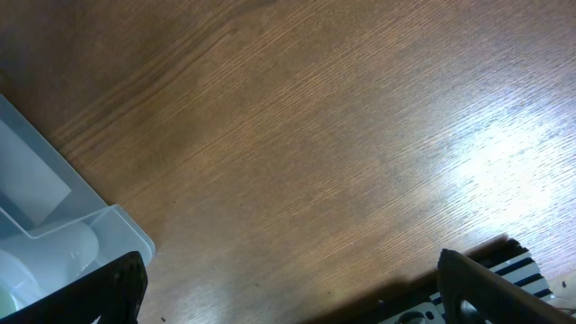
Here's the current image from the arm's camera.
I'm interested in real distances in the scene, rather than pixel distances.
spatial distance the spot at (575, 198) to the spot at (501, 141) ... 0.09m
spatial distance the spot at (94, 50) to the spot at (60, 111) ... 0.08m
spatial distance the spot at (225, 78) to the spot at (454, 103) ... 0.21m
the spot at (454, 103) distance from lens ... 0.26m
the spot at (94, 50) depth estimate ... 0.28m
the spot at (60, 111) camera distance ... 0.30m
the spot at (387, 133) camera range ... 0.28m
